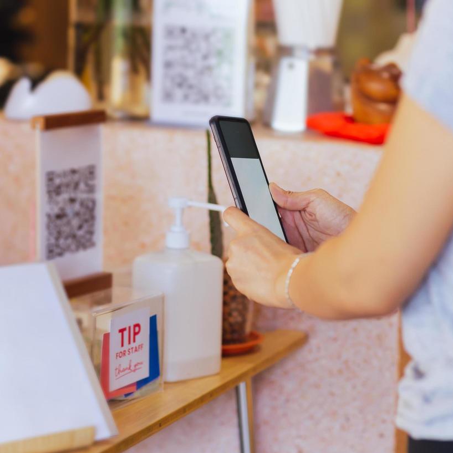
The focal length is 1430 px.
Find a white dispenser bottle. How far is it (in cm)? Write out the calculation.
Location: (186, 299)
Opposite edges: (173, 198), (196, 376)
Apparent size = √((196 - 173)² + (376 - 198)²) = 179 px
Real size ≈ 20.3 cm
Distance from the camera = focal length · real size / apparent size = 1430 · 20.3 / 179 = 162.2 cm
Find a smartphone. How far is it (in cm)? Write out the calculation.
Location: (245, 172)
Opposite edges: (218, 115), (283, 240)
Apparent size = √((283 - 218)² + (240 - 115)²) = 141 px
Real size ≈ 14.5 cm
Distance from the camera = focal length · real size / apparent size = 1430 · 14.5 / 141 = 147.1 cm
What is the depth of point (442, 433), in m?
1.189
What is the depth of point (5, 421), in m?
1.302
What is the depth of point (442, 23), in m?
1.117
